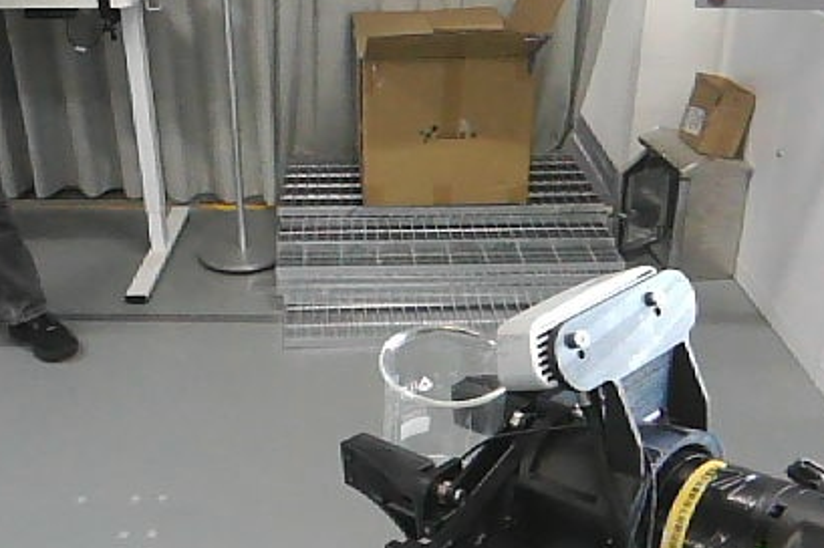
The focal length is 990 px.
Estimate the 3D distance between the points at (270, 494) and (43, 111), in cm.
185.9
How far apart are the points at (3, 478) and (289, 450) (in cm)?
63.0
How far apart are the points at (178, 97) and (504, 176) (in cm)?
115.9
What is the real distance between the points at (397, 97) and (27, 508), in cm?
144.9
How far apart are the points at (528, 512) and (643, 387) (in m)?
0.065
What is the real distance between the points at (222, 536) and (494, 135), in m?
1.431
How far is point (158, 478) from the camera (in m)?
2.095
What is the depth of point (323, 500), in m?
2.059
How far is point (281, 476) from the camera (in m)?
2.167
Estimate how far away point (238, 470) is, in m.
2.147
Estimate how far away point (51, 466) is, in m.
2.188
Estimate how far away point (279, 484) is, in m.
2.118
